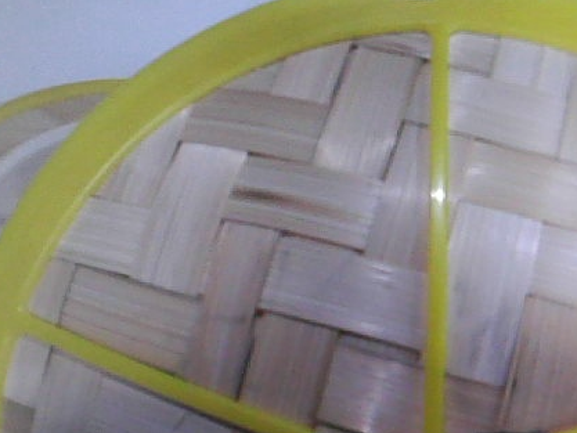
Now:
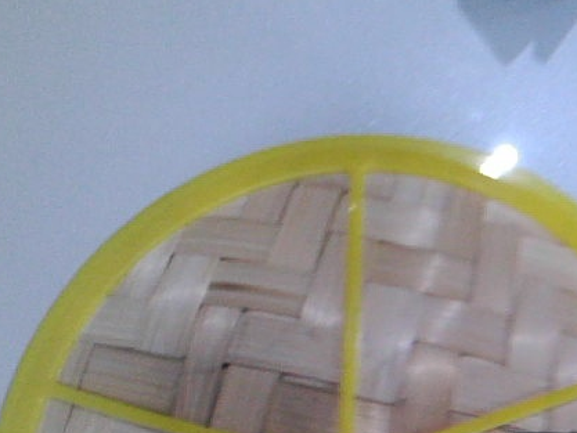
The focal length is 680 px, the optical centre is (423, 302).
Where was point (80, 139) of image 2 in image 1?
out of view
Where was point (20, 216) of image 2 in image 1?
out of view
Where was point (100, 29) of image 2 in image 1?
out of view
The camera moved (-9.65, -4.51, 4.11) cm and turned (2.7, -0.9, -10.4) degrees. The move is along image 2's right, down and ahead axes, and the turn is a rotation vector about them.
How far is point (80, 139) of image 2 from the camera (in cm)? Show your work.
Match in image 1: out of view, so can't triangulate
Estimated depth ≈ 36.1 cm
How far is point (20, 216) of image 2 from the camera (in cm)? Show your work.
Match in image 1: out of view, so can't triangulate
Estimated depth ≈ 35.2 cm
